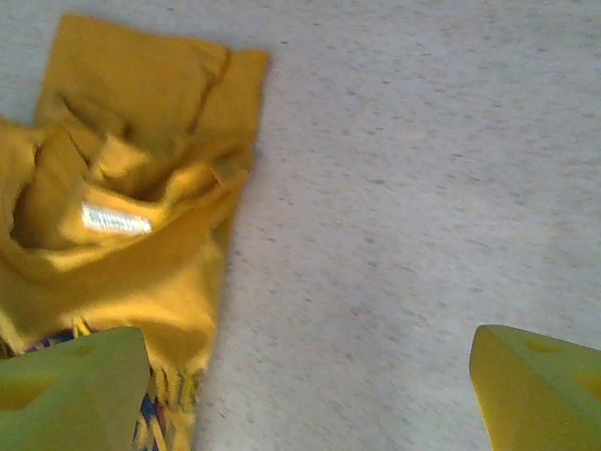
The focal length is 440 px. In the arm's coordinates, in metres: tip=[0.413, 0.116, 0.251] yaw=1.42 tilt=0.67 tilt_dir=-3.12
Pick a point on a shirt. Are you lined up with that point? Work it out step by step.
Shirt: at (107, 191)
Where the gripper would land, going straight down: (351, 294)
Error right in the image ≈ -0.172 m
Error up in the image ≈ 0.076 m
Image right, in the arm's axes = (cos(yaw), sin(yaw)) = (cos(1.42), sin(1.42)) = (0.150, 0.989)
Image up, in the arm's axes = (-sin(yaw), cos(yaw)) = (-0.989, 0.150)
Move = error right * image right + error up * image up = -0.172 * (0.150, 0.989) + 0.076 * (-0.989, 0.150) = (-0.101, -0.159) m
Target = tip + move = (0.413, 0.116) + (-0.101, -0.159) = (0.312, -0.043) m
Length of the move = sqrt((-0.101)^2 + (-0.159)^2) = 0.188 m
Lined up (within 0.02 m)? 0.188 >= 0.02, so no
